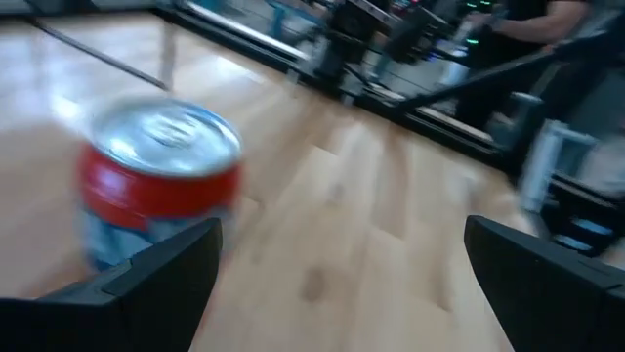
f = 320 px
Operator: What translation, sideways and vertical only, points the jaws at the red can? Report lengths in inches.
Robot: 2.5 in to the left and 0.8 in up
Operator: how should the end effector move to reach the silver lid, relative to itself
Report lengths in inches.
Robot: 2.8 in to the left, 1.2 in up and 1.0 in forward
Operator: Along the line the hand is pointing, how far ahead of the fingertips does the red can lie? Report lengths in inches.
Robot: 0.4 in
